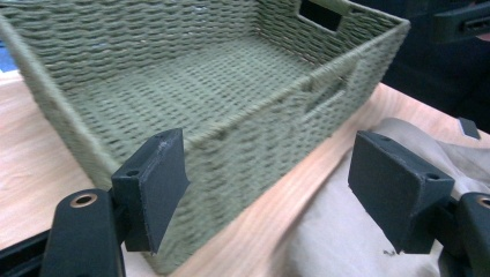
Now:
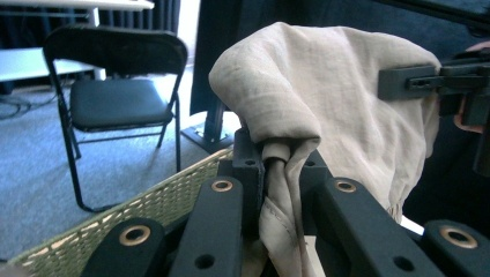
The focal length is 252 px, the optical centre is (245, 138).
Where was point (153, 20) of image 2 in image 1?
out of view
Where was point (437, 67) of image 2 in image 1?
moved
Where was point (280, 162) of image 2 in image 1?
moved
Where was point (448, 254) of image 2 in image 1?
on the gripper
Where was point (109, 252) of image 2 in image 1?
on the gripper
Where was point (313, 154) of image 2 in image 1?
moved
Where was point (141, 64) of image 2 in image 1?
out of view
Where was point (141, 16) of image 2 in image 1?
out of view
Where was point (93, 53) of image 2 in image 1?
out of view
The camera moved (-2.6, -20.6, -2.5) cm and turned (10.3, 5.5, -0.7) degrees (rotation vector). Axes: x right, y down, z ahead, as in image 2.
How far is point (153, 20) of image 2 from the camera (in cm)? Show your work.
Same point in image 1: out of view, so can't triangulate
Depth by eye ≈ 211.4 cm
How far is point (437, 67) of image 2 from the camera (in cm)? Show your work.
Same point in image 1: it moved, so can't triangulate
Depth by eye ≈ 19.8 cm
